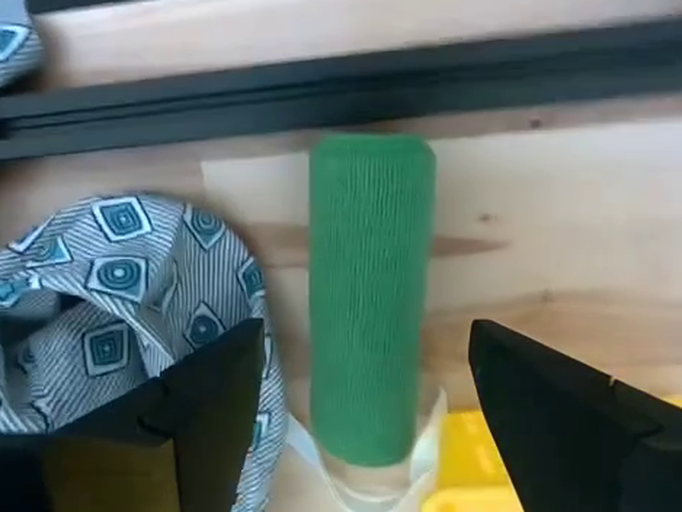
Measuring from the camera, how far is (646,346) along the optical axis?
0.176m

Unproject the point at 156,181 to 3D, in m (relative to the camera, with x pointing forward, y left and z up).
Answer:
(0.173, 0.069, 0.028)

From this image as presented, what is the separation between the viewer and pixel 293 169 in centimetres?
16.9

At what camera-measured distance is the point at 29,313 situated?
0.464ft

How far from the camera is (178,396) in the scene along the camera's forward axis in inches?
2.61

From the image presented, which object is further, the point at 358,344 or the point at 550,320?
the point at 550,320

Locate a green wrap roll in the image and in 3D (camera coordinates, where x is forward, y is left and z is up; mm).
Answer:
[368,291], at (141, -8, -11)

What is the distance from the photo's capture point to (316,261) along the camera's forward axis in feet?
0.484

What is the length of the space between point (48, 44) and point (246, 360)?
0.150m

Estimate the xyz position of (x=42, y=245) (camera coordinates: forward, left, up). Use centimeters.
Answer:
(15.9, 10.3, 0.4)

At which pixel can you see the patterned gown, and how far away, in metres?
(74, 314), 0.151 metres

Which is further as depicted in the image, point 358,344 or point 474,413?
point 474,413

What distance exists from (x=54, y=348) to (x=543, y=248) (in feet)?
0.536

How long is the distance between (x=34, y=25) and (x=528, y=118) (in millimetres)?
174

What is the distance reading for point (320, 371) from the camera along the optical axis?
0.156 m

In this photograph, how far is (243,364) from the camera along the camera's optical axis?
0.276 ft

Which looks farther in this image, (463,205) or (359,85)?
(463,205)

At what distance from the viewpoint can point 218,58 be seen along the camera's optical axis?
0.161 m

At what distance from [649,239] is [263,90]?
0.139m
